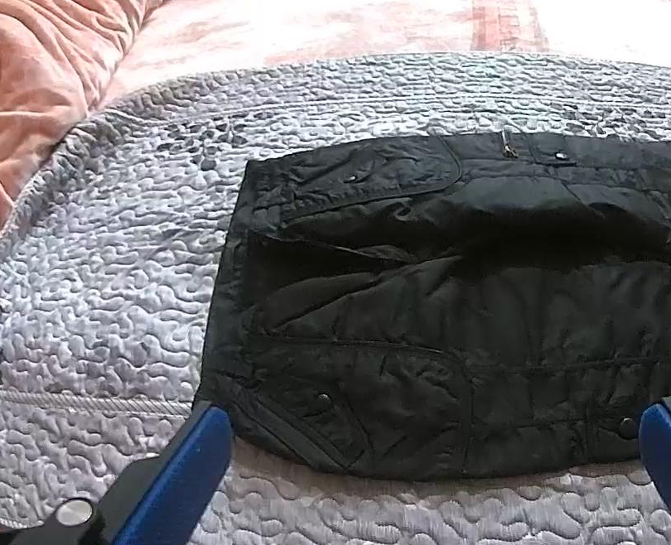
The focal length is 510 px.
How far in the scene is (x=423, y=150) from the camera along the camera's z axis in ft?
1.80

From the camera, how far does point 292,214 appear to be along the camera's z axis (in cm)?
50.0

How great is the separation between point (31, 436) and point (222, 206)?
1.190 feet

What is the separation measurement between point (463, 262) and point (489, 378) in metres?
0.11

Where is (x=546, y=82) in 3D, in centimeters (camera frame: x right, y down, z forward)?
(32.4, -30.3, 71.5)

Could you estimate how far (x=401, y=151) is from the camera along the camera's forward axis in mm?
552

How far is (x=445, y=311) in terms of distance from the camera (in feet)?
1.47

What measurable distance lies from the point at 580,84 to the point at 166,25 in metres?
0.96

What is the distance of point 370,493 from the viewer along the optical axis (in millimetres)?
401

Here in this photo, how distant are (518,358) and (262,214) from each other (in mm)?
290

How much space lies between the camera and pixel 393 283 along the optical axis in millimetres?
461

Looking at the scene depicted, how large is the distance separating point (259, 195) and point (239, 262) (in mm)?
85

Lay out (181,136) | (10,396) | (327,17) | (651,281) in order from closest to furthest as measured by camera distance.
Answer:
(651,281), (10,396), (181,136), (327,17)

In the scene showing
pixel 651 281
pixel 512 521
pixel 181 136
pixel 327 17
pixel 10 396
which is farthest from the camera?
pixel 327 17

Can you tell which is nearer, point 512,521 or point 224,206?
point 512,521

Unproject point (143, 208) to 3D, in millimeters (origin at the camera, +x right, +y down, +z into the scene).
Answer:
(-259, -82, 645)

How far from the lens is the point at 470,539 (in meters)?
0.36

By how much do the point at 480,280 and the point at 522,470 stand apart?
0.18 m

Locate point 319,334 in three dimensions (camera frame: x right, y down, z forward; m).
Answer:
(-0.015, 0.054, 0.446)

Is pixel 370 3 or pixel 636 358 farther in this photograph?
pixel 370 3

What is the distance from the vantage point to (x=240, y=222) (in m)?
0.54

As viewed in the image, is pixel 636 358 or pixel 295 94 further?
pixel 295 94

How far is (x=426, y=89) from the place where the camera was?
2.410ft
